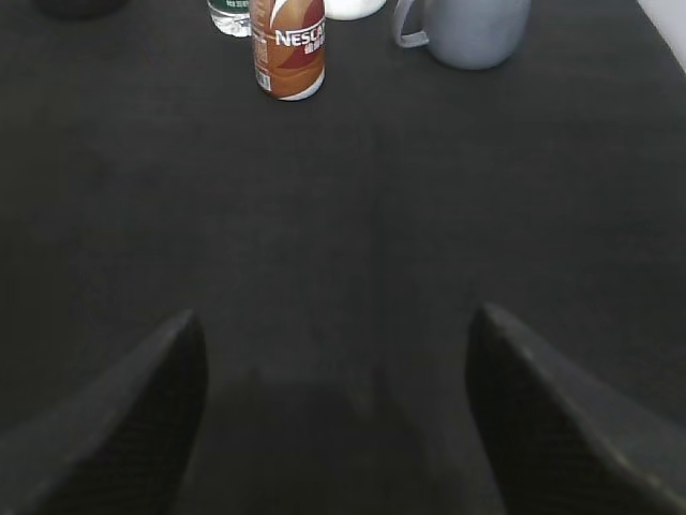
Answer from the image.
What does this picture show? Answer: It shows a dark surface with a few containers along its far edge and two blurry dark gripper fingers in the foreground.
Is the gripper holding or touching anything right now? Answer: No, there is nothing between its fingers.
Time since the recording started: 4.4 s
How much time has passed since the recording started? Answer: 4.4 seconds
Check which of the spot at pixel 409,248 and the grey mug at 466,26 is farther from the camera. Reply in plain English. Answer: That's the grey mug at 466,26.
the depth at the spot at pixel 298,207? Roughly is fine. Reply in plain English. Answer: That's 321 millimeters.
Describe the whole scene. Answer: A mostly empty black surface fills the view, with a brown Nescafé bottle, a grey mug and a few partly cut-off items at the top. Two dark, out-of-focus gripper fingers reach in from the bottom left and bottom right. A strip of something pale is visible in the upper right corner.
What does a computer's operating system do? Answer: It manages the computer's hardware and lets other programs run on it.
